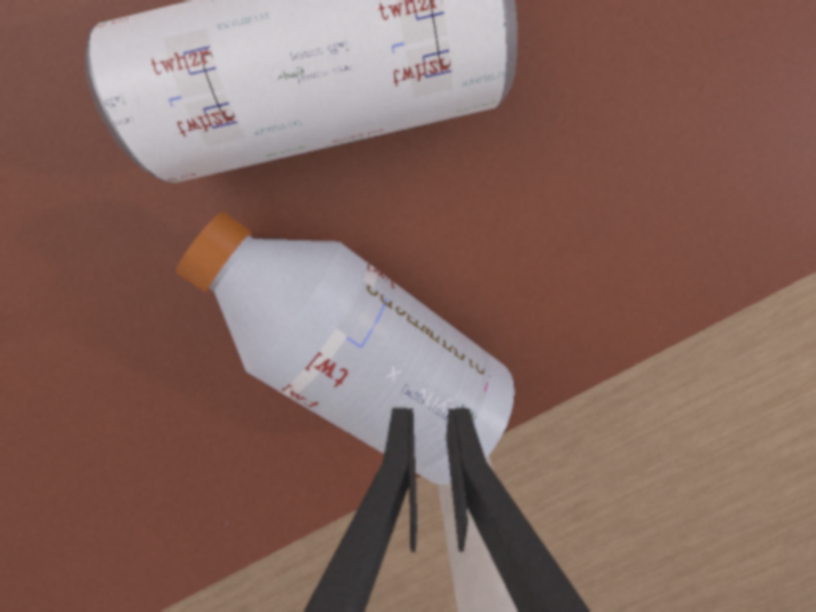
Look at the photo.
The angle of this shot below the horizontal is 66°.
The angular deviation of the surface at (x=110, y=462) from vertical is 90°.
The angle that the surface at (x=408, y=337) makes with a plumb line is 38°.
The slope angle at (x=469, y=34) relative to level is 8°.
